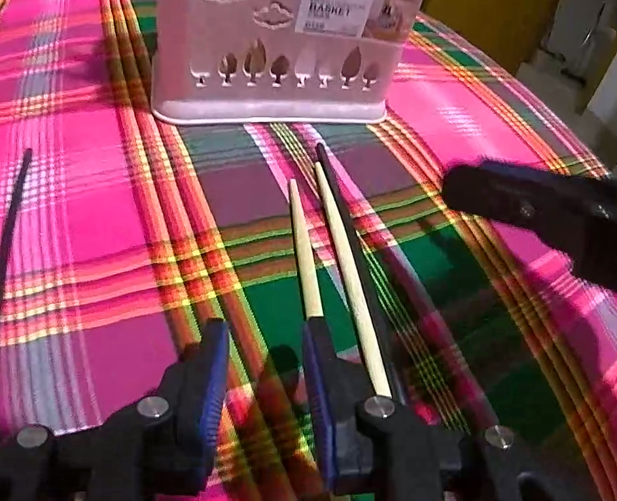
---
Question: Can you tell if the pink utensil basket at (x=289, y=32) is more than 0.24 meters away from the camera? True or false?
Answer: False

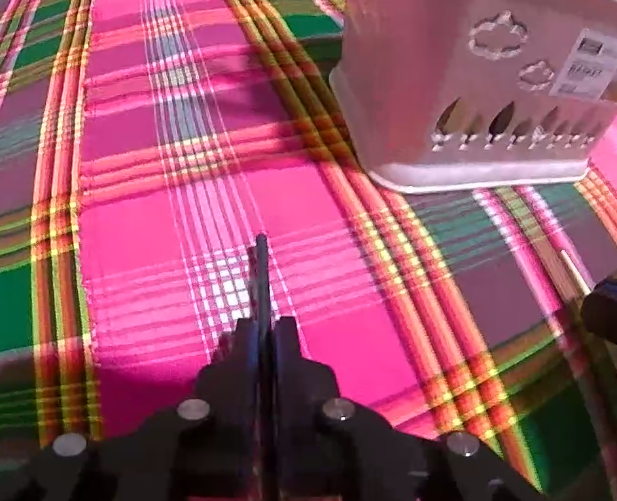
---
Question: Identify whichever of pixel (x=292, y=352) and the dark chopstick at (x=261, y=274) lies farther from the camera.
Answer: The dark chopstick at (x=261, y=274)

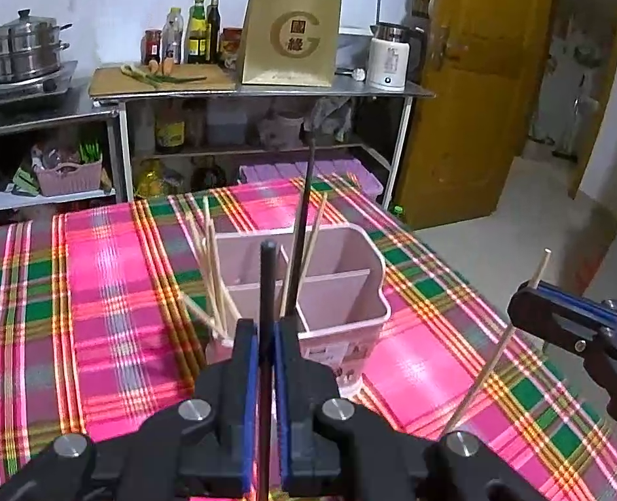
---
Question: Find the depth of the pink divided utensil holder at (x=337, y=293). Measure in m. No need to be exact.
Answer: 0.36 meters

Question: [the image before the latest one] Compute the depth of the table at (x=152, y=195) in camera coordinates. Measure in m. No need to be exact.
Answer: 0.16 meters

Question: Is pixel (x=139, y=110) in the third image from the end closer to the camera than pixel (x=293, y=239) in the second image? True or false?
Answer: False

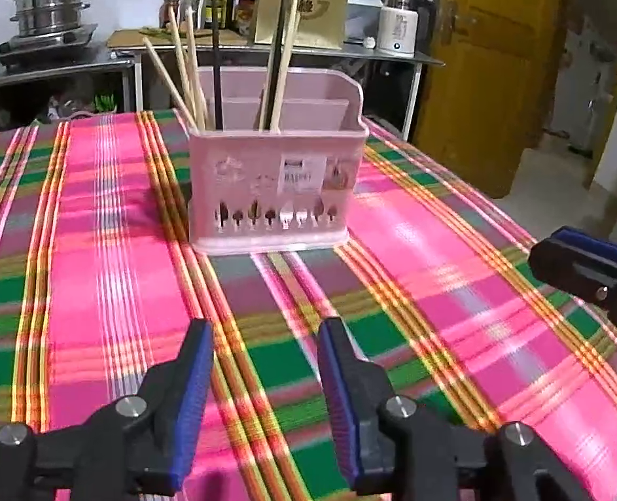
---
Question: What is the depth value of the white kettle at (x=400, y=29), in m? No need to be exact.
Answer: 1.25 meters

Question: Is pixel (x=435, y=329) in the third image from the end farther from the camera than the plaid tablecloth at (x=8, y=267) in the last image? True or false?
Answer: False

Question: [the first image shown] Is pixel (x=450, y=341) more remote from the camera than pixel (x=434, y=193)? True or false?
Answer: False

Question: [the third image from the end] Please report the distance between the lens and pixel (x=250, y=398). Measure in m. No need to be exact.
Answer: 0.09 meters

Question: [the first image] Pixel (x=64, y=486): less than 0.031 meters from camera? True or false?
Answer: False

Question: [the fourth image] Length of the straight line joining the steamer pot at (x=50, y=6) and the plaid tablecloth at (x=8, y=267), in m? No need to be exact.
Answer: 1.14 meters

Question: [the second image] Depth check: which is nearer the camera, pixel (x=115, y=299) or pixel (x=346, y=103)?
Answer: Pixel (x=115, y=299)

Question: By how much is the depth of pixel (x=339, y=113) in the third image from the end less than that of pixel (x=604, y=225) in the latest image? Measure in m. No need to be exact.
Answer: 1.94 meters

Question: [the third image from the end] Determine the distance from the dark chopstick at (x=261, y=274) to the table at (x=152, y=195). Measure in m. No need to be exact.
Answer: 0.06 meters

